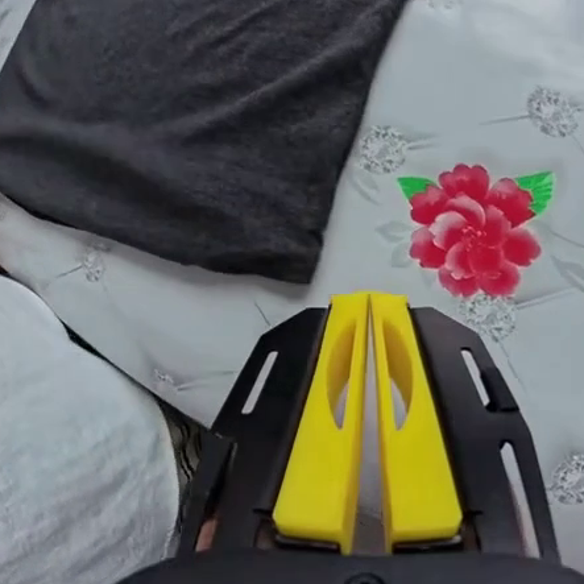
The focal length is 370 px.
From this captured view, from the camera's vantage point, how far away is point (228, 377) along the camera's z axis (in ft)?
0.732

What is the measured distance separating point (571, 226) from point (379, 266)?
111mm

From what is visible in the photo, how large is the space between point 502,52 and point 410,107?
72mm

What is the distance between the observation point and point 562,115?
0.534 feet

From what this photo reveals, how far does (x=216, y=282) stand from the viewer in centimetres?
22.8

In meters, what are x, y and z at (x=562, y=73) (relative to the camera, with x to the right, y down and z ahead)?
(0.156, -0.136, 0.162)

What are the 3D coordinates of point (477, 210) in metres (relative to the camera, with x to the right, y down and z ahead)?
(0.099, -0.045, 0.180)

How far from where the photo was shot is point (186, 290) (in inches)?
9.28

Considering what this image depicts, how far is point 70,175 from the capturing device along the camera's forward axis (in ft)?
0.938

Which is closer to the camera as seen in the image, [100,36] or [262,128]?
[262,128]

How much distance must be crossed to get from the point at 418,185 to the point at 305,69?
0.103 metres

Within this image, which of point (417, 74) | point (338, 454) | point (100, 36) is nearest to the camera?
point (338, 454)

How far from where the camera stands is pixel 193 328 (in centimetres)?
23.3

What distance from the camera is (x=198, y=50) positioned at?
0.244m

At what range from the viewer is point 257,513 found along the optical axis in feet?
0.199

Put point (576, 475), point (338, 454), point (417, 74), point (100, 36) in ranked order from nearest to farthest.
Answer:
1. point (338, 454)
2. point (576, 475)
3. point (417, 74)
4. point (100, 36)

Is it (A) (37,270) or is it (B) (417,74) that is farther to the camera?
(A) (37,270)

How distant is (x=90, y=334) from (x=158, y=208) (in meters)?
0.113

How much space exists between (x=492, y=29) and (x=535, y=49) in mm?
30

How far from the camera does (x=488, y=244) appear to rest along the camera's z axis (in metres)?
0.177

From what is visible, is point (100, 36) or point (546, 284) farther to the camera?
point (100, 36)

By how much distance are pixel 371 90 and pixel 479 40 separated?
77 millimetres

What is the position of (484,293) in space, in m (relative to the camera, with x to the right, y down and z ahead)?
(0.100, 0.000, 0.177)
